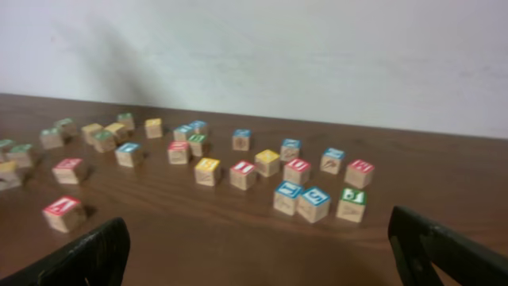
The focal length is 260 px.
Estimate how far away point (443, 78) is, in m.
0.517
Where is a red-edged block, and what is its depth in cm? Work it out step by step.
Position in the image: (297, 168)
Edges: (284, 167), (309, 175)
Size in the image = √((309 − 284)² + (175 − 167)²) = 26 px
Physical size ≈ 4.1 cm
Depth = focal length × physical size / size in the image = 260 × 4.1 / 26 = 41.0 cm
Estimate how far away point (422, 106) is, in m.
0.550
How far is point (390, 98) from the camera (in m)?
0.558
